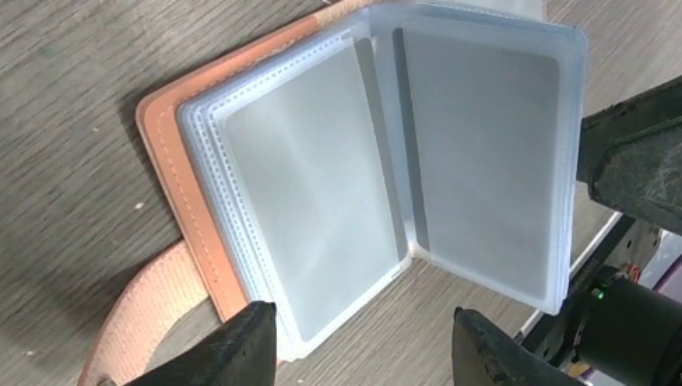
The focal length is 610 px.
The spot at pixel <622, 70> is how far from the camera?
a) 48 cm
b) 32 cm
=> b
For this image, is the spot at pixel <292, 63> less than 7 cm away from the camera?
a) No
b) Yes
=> a
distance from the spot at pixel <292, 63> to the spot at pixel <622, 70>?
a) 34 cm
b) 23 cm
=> b
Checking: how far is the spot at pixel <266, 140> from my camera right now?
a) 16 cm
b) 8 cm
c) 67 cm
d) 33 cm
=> a
